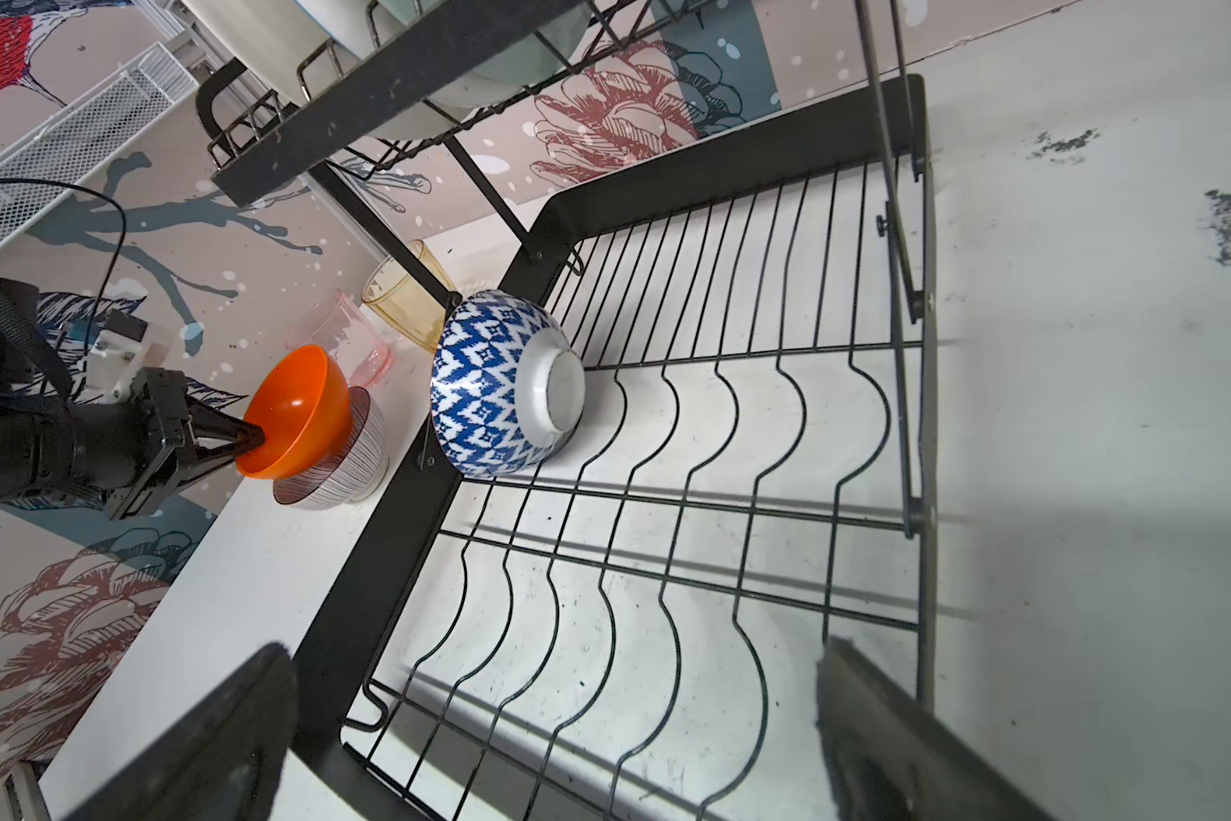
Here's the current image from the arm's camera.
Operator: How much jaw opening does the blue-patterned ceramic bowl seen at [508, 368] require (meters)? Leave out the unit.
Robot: 0.091
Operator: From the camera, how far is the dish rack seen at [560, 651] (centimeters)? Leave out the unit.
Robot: 26.3
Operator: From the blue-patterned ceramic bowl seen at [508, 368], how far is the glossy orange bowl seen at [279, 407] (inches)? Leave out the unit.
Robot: 11.5
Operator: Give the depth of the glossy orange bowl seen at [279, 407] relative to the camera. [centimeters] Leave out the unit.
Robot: 47.9
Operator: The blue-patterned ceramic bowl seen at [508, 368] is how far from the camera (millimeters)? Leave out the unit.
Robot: 296
